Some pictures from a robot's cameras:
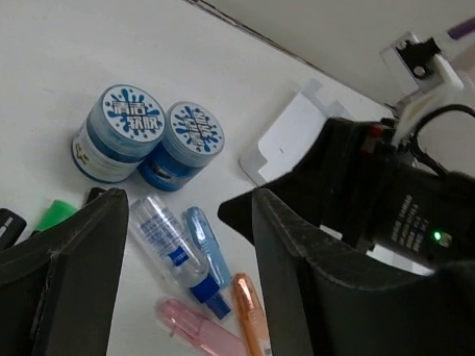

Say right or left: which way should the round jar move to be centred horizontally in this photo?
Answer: right
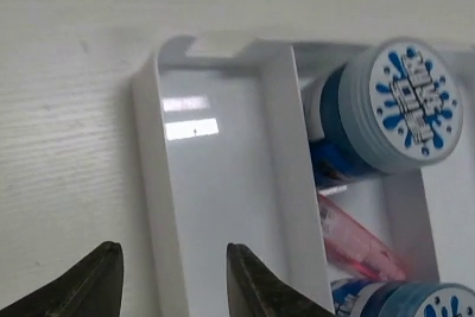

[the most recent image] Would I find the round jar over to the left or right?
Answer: right
